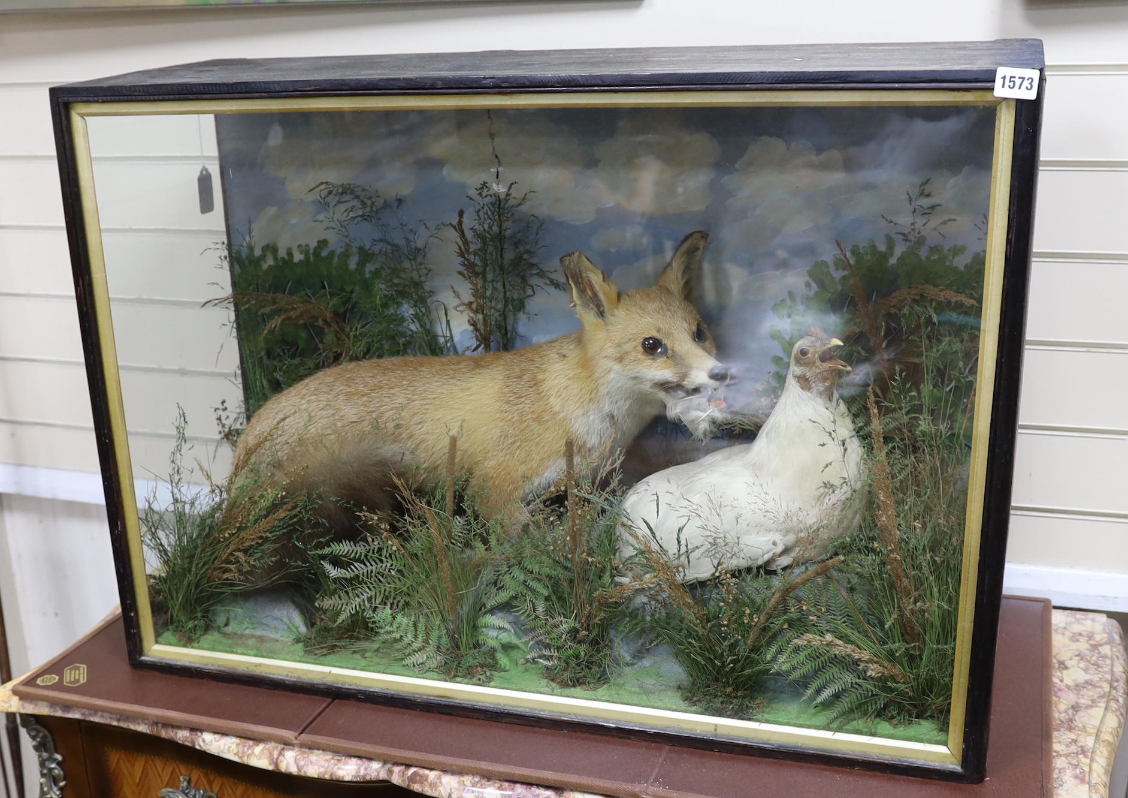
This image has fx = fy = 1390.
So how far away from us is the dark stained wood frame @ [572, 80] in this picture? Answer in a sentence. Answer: In this image, the depth of the dark stained wood frame @ [572, 80] is roughly 1.36 m.
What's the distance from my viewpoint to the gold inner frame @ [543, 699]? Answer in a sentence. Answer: In camera coordinates, the gold inner frame @ [543, 699] has a depth of 1.53 m.
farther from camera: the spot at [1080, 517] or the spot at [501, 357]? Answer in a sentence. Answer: Between the spot at [501, 357] and the spot at [1080, 517], the one that lies farther from the camera is the spot at [1080, 517].
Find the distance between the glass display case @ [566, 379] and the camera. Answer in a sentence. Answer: Relative to the camera, the glass display case @ [566, 379] sits at a depth of 1.52 m.
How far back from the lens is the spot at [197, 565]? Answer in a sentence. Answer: Measured from the camera, the spot at [197, 565] is 1.65 m away.
